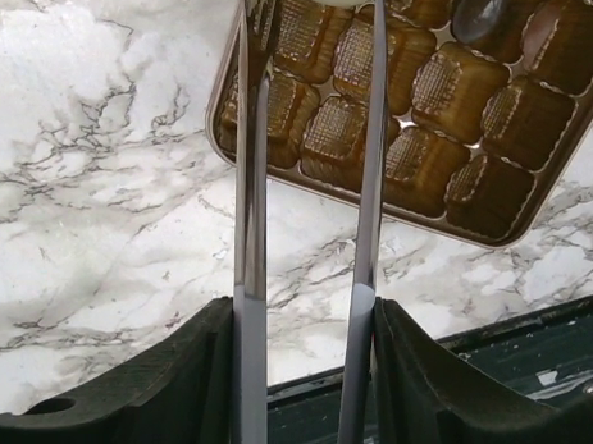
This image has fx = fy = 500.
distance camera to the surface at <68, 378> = 0.344 metres.
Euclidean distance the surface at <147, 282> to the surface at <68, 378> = 0.093 metres.
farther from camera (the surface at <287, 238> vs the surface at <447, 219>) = The surface at <287, 238>.
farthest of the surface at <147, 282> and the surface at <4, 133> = The surface at <147, 282>.
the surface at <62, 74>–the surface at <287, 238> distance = 0.154 metres.
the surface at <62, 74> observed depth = 0.271 metres.
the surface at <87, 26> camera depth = 0.263 metres.
